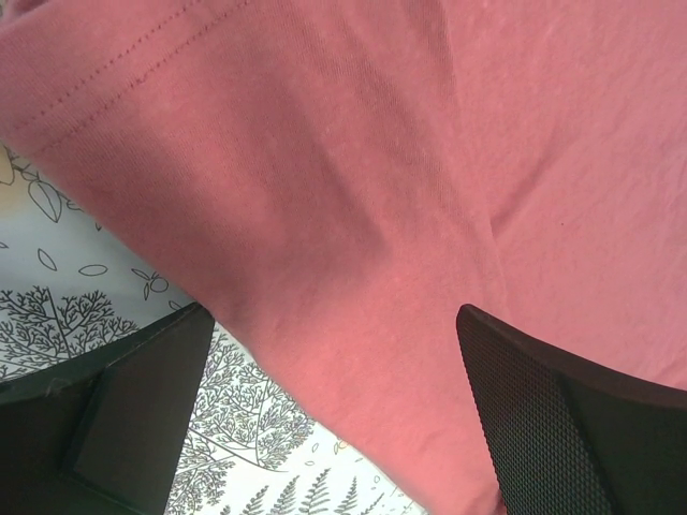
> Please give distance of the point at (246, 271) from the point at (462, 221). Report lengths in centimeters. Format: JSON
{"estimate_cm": 10.0}
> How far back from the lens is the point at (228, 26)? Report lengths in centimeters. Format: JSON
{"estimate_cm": 11.1}
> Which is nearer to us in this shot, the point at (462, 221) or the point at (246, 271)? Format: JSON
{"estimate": "point at (246, 271)"}
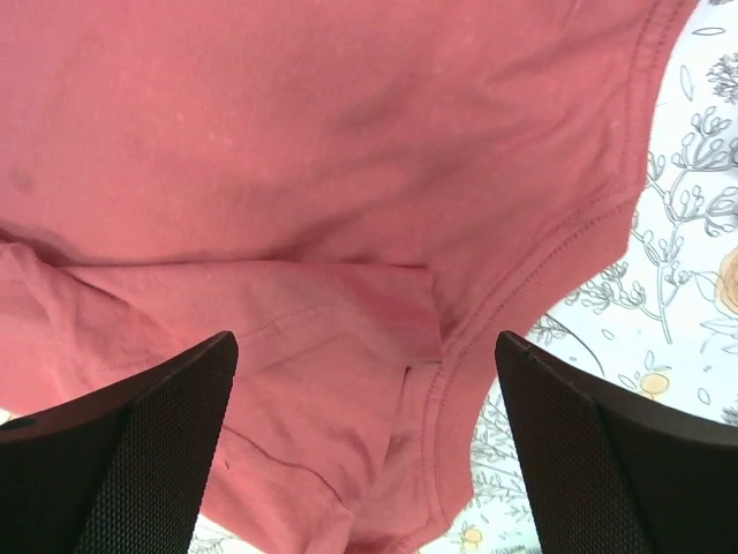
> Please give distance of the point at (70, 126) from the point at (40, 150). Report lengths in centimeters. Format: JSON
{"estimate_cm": 2.1}
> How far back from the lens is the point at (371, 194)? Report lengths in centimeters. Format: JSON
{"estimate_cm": 20.6}
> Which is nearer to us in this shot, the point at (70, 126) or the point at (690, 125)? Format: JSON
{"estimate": "point at (690, 125)"}
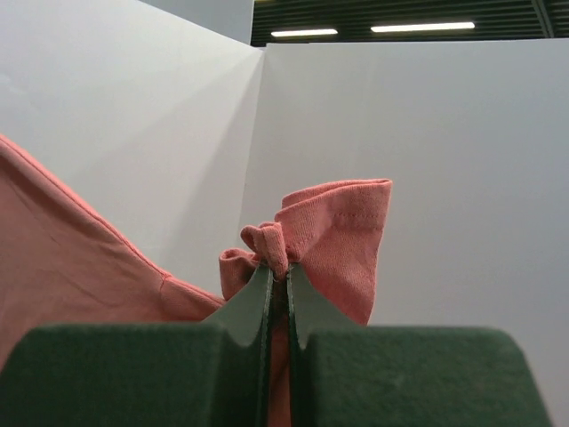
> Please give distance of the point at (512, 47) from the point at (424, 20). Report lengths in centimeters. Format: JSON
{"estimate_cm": 244.2}
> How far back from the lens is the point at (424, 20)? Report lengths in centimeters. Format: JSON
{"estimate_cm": 270.5}
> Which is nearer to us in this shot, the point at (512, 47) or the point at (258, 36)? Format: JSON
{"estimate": "point at (512, 47)"}
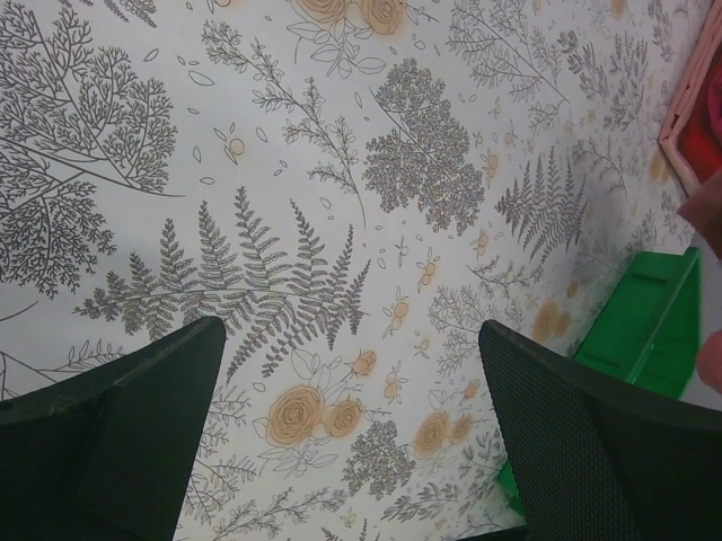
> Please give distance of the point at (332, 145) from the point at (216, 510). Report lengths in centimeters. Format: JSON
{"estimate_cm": 21.4}
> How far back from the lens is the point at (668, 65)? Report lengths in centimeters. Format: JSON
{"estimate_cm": 48.2}
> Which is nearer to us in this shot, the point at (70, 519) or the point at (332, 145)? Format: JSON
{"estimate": "point at (70, 519)"}
